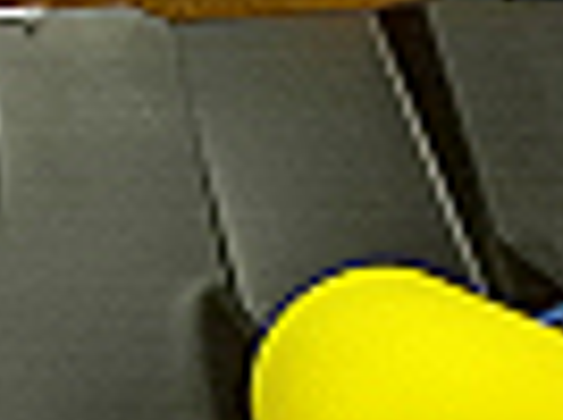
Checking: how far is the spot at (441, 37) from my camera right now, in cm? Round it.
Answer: 57 centimetres.
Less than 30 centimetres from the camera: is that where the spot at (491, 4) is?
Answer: No.
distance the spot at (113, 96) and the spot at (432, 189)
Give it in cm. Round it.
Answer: 24 centimetres.
